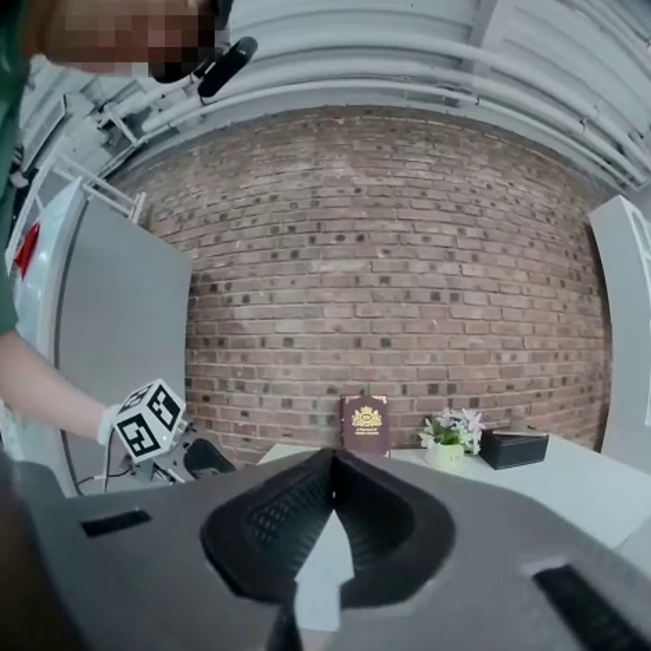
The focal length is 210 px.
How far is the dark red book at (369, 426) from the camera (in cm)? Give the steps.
True size ~ 15.4 cm
Endpoints: (342, 426), (388, 426)
Size in the image = 388 - 342 = 46 px
Distance from the camera = focal length * true size / size in the image = 210 * 15.4 / 46 = 70.3 cm
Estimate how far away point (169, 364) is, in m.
0.659
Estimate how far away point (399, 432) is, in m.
0.739
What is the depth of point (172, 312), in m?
0.669
